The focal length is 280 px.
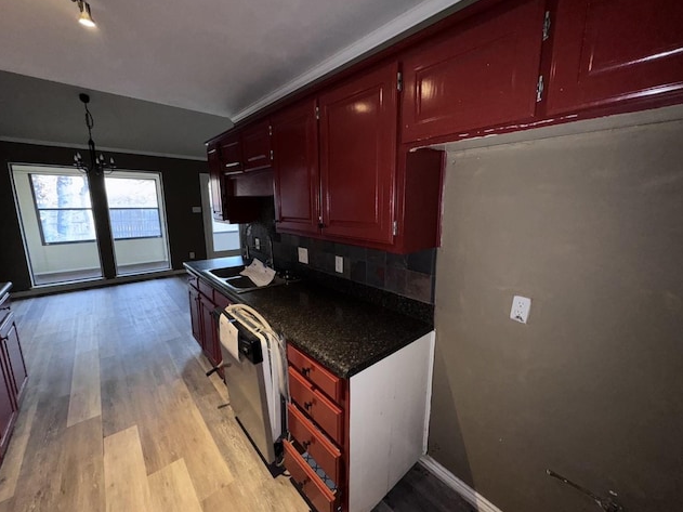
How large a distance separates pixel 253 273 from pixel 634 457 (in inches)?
96.4

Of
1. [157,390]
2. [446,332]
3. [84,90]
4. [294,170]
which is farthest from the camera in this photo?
[84,90]

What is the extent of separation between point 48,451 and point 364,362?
2193mm

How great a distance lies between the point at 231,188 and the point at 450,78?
217 centimetres

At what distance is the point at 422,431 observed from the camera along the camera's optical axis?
162 cm

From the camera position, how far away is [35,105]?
3075 mm

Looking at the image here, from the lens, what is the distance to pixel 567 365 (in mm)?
1077

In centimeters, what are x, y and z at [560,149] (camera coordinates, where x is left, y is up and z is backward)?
(-81, 39, -101)

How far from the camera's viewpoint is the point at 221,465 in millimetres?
1666

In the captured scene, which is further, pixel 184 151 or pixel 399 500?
pixel 184 151

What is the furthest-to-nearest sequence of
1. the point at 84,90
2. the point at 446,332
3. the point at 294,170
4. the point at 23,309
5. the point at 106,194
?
1. the point at 106,194
2. the point at 23,309
3. the point at 84,90
4. the point at 294,170
5. the point at 446,332

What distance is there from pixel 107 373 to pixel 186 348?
0.66 metres

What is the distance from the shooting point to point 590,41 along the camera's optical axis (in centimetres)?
70

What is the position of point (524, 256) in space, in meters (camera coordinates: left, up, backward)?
(-0.77, 0.00, -1.15)

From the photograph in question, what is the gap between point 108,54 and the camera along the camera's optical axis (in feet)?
5.14

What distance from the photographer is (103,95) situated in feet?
9.46

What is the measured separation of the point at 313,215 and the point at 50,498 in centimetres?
207

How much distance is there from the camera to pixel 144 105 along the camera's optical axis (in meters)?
3.23

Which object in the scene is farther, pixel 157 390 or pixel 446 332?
pixel 157 390

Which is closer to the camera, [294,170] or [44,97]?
[294,170]

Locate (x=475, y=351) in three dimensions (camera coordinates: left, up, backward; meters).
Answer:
(-0.66, -0.46, -1.34)

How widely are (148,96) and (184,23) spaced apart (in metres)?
1.15

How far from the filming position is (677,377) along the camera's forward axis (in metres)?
0.86
